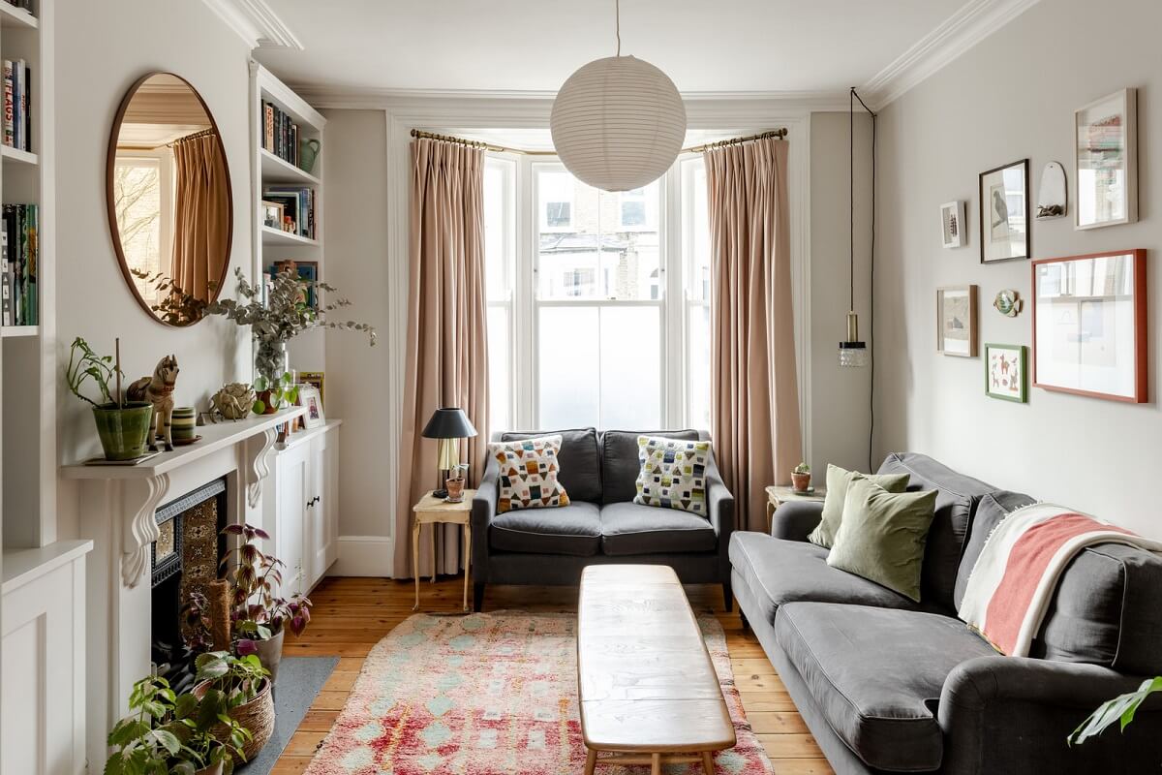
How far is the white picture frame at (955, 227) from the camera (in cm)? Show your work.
Endpoints: (953, 201), (954, 248)
Actual size ≈ 21.8 cm
Apparent size = √((954 − 953)² + (248 − 201)²) = 47 px
Focal length ≈ 800 px
Depth = focal length × actual size ÷ apparent size = 800 × 21.8 ÷ 47 = 371.1 cm
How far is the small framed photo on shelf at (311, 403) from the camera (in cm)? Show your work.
Endpoints: (306, 382), (313, 428)
Actual size ≈ 24.9 cm
Apparent size = √((313 − 306)² + (428 − 382)²) = 47 px
Depth = focal length × actual size ÷ apparent size = 800 × 24.9 ÷ 47 = 423.8 cm
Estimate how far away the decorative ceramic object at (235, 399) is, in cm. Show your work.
Endpoints: (210, 401), (255, 401)
Actual size ≈ 17.2 cm
Apparent size = 255 − 210 = 45 px
Depth = focal length × actual size ÷ apparent size = 800 × 17.2 ÷ 45 = 305.8 cm
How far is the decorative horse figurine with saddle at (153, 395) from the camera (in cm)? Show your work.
Endpoints: (163, 357), (155, 449)
Actual size ≈ 28.2 cm
Apparent size = √((163 − 155)² + (449 − 357)²) = 92 px
Depth = focal length × actual size ÷ apparent size = 800 × 28.2 ÷ 92 = 245.2 cm
